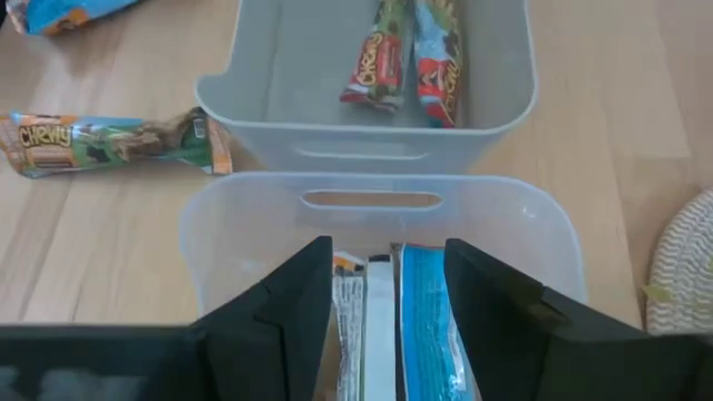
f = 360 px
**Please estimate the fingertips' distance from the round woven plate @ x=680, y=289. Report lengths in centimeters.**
17.4 centimetres

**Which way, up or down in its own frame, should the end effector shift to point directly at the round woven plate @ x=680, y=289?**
down

